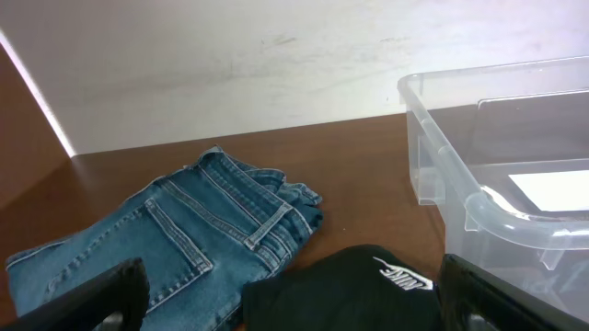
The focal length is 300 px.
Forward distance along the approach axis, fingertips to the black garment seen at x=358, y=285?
9.7 centimetres.
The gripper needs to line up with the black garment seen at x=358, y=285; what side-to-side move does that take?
4.9 centimetres right.
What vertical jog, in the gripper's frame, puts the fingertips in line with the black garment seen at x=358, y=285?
11.4 centimetres down.
